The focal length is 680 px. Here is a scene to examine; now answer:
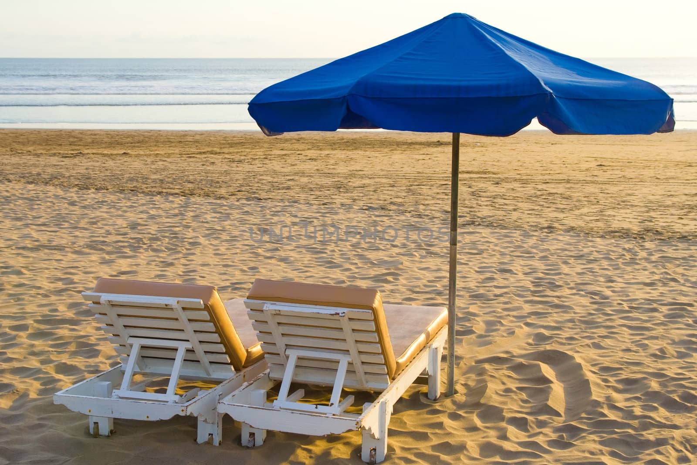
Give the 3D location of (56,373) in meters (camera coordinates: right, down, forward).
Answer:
(-2.00, 0.97, 4.67)

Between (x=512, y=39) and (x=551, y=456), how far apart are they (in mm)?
2354

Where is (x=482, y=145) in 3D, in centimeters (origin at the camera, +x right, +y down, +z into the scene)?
(390, -253, 1992)

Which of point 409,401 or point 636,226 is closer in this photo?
point 409,401

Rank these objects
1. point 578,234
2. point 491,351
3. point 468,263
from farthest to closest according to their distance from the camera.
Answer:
point 578,234
point 468,263
point 491,351

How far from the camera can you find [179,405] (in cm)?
343

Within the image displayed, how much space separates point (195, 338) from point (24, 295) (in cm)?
345

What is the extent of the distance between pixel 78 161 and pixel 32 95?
1205 inches

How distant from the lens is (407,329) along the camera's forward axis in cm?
436

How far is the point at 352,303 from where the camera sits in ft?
11.0

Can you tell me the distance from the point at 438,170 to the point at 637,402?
445 inches

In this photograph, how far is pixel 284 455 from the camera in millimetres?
3604

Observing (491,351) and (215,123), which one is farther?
(215,123)

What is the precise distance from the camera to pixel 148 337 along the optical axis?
3791 millimetres

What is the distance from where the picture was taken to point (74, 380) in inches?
179

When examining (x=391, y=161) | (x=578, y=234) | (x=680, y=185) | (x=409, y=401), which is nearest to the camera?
(x=409, y=401)

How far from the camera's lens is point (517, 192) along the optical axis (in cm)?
1257

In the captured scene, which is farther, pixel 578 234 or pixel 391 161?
pixel 391 161

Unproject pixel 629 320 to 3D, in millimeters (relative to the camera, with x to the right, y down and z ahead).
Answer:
(2354, 738, 5719)

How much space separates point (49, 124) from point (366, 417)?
27.0 m

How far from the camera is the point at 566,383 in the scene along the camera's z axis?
14.9 feet

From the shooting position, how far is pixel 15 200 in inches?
440

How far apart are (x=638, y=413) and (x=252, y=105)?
9.43 feet
